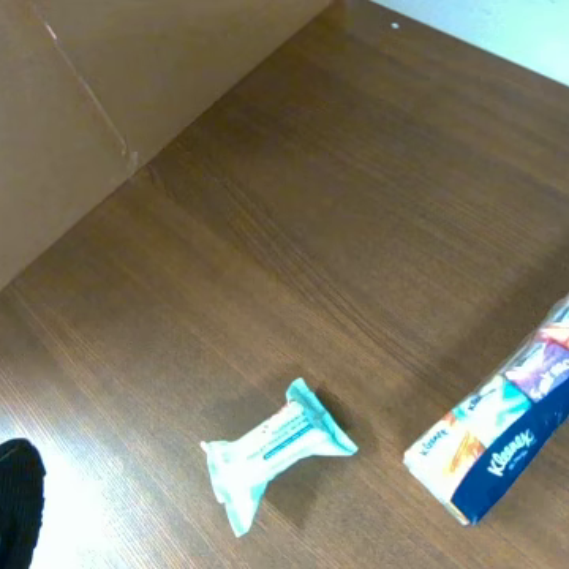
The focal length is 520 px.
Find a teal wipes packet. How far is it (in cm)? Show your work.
Pixel: (299, 433)
Opposite edges: (215, 494), (326, 412)
Size in the image = √((326 − 215)² + (494 − 412)²) = 138 px
Real size ≈ 11.5 cm
Distance = focal length × real size / size in the image = 520 × 11.5 / 138 = 43.3 cm
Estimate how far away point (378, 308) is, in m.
0.531
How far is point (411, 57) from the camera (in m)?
0.690
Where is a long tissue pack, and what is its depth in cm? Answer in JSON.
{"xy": [474, 451], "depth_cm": 40.3}
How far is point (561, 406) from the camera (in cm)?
41.4
